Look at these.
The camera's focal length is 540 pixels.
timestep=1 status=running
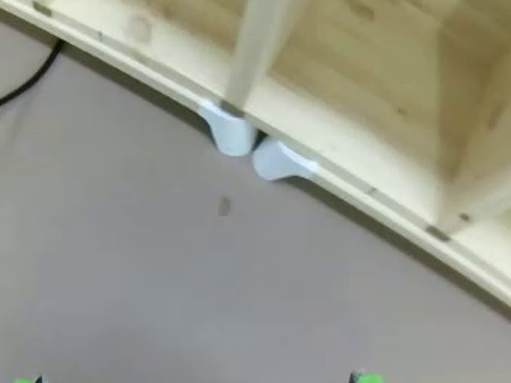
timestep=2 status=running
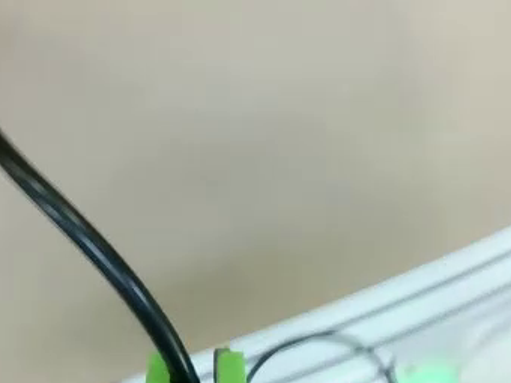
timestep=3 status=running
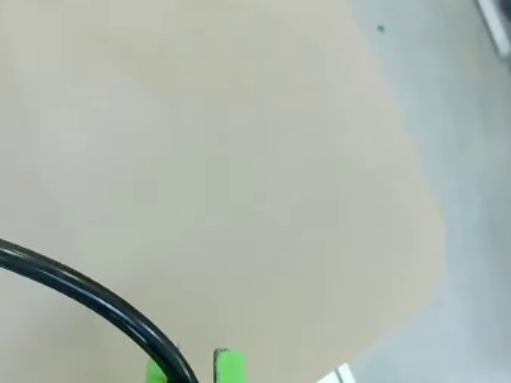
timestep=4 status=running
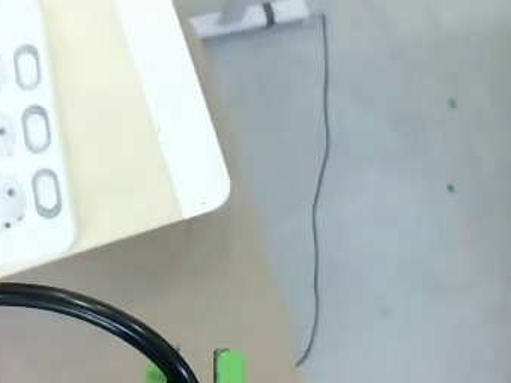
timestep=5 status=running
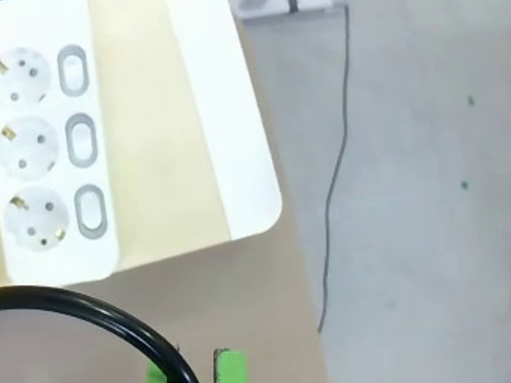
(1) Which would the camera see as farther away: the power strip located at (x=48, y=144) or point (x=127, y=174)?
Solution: Point (x=127, y=174)
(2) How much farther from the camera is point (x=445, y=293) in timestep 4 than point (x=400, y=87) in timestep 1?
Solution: 104.4 cm
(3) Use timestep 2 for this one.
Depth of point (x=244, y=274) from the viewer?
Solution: About 29.0 cm
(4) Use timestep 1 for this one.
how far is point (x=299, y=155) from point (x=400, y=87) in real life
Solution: About 10.8 cm
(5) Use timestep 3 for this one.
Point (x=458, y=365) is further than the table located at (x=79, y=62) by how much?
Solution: About 123.4 cm
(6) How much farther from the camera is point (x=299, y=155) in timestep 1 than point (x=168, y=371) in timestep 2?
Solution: 30.4 cm
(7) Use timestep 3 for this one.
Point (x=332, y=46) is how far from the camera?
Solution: About 39.8 cm
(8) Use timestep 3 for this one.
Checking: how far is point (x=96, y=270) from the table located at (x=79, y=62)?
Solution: About 13.3 cm
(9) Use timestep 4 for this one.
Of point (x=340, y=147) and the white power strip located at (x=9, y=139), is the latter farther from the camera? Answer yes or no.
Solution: No
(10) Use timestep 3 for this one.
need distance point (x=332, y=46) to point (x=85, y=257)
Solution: About 23.3 cm
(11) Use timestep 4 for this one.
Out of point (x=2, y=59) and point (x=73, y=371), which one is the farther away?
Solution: Point (x=73, y=371)
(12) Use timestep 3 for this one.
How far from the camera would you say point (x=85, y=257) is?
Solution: About 32.3 cm
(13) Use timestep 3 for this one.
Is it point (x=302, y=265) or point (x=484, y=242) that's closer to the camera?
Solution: Point (x=302, y=265)
